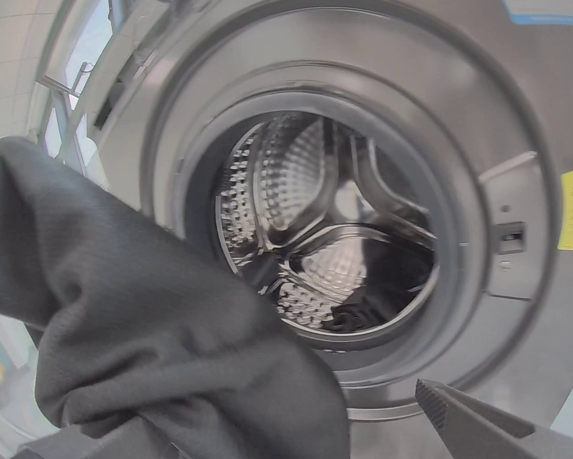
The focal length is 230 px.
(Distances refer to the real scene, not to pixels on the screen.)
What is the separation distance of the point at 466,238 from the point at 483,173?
0.04 metres

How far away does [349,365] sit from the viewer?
241mm

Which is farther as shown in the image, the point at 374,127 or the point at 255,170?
the point at 255,170

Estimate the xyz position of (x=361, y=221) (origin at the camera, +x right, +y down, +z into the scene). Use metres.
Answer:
(0.152, -0.019, 0.465)

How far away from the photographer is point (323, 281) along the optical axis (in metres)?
0.56

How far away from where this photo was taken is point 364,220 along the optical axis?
18.12 inches

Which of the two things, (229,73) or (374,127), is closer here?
(374,127)

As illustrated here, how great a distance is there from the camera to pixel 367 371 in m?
0.21

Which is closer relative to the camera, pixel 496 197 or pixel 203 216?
pixel 496 197

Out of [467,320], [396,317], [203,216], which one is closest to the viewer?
[467,320]

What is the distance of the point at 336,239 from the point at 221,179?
0.30 m

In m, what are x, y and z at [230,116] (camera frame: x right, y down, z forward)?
(-0.049, -0.098, 0.196)

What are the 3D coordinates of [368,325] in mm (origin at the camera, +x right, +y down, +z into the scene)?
(118, 137, 309)

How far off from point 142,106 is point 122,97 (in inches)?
2.13

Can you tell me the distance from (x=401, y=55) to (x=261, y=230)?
514 mm

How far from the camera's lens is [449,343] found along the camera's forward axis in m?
0.16

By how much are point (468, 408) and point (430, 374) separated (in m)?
0.18

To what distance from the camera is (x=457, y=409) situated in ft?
0.18

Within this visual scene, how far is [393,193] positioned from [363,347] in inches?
11.06

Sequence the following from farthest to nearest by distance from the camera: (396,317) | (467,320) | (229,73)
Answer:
(396,317) → (229,73) → (467,320)

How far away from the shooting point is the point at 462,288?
145mm

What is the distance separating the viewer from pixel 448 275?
0.15 m

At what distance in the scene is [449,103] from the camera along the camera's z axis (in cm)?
12.1
